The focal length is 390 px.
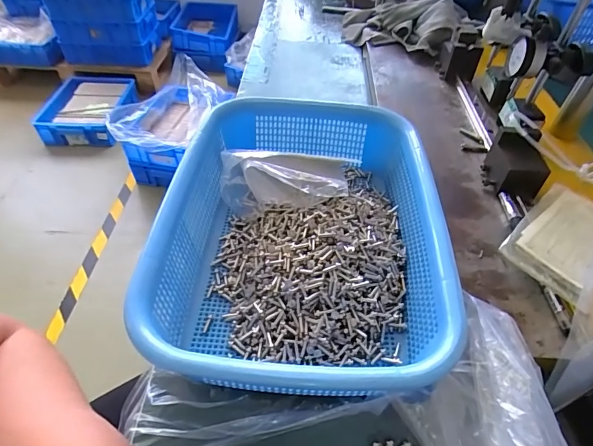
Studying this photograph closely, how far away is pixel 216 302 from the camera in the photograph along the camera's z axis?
12.73 inches

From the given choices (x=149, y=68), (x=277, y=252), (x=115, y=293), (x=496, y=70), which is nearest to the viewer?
(x=277, y=252)

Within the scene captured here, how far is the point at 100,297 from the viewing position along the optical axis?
1.224 m

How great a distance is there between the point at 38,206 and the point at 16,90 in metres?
0.990

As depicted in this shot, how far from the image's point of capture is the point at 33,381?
0.290m

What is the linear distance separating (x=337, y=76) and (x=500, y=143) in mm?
292

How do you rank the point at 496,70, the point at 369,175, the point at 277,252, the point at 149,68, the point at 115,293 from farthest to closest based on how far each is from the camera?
the point at 149,68 → the point at 115,293 → the point at 496,70 → the point at 369,175 → the point at 277,252

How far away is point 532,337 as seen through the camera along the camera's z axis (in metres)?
0.289

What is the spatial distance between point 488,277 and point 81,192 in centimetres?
170.5

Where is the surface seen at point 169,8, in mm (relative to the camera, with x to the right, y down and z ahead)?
(-782, -1328, 2441)

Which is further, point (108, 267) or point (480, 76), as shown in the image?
point (108, 267)

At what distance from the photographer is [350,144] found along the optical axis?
0.428 m

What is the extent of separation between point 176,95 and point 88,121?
402 millimetres

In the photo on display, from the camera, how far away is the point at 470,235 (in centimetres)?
35.7

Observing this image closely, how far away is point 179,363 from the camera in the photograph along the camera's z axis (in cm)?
21.6

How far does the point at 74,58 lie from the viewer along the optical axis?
220.4 centimetres

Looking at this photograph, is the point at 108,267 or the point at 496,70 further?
the point at 108,267

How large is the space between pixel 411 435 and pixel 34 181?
1.972 m

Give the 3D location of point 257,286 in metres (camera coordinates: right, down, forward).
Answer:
(-0.030, 0.050, 0.315)

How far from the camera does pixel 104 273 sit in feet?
4.232

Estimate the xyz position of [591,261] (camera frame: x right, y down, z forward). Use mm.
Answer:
(246, 32, 322)

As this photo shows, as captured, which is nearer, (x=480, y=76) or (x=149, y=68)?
(x=480, y=76)

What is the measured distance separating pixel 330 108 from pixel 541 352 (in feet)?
0.931
